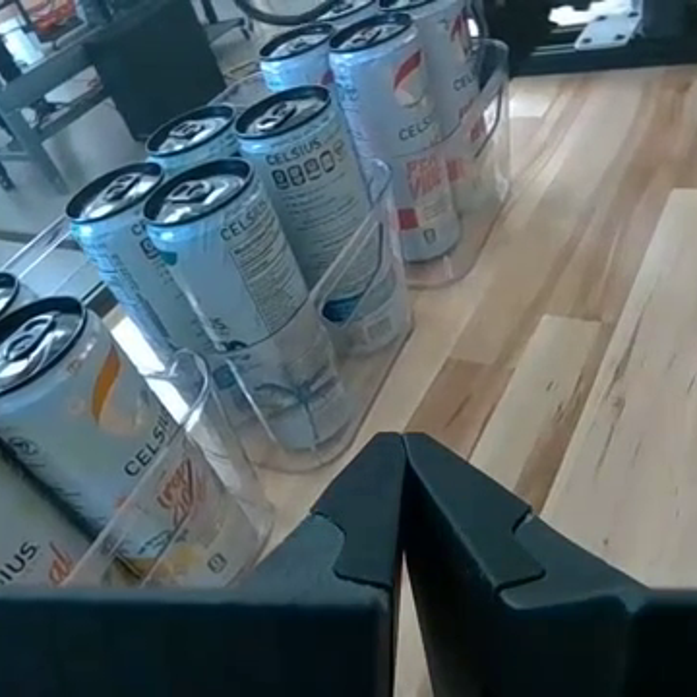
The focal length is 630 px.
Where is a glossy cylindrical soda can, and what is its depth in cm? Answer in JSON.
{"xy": [297, 148], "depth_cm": 31.2}
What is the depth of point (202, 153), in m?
0.33
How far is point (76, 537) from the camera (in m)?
0.26
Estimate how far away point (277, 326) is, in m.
0.31
